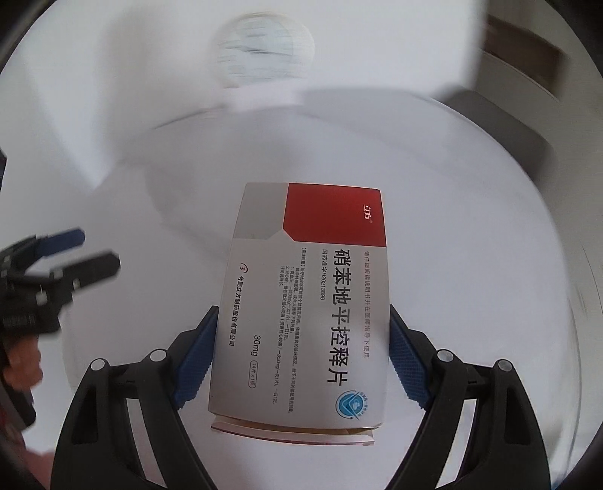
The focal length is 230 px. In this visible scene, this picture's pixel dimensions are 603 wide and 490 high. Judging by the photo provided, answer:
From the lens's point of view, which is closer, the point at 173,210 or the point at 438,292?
the point at 438,292

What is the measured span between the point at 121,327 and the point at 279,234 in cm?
34.8

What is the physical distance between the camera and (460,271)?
0.28 metres

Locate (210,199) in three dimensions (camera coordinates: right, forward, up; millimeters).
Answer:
(-163, 398, 91)

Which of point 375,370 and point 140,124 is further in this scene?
point 140,124

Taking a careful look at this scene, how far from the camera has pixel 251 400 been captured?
8.1 centimetres

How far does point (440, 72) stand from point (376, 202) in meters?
0.86

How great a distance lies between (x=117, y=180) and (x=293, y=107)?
0.55 metres

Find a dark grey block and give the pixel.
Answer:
(501, 117)

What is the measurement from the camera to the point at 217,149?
1.607 feet

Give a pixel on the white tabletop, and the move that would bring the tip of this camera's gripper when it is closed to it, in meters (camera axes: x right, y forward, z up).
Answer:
[471, 245], offset (0.275, 0.171, 0.042)

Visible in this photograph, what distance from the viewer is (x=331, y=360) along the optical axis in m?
0.09

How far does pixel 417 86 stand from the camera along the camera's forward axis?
601mm

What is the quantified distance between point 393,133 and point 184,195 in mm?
480

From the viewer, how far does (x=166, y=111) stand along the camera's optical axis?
0.58 m

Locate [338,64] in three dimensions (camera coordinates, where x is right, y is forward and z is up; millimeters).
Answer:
(117, 540, 566)

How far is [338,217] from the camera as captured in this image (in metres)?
0.12

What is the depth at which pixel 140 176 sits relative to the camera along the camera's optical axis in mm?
484

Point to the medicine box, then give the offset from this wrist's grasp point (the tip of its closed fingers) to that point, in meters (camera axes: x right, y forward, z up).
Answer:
(309, 302), offset (0.003, -0.028, 0.013)

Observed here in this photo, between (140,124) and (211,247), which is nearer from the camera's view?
(211,247)
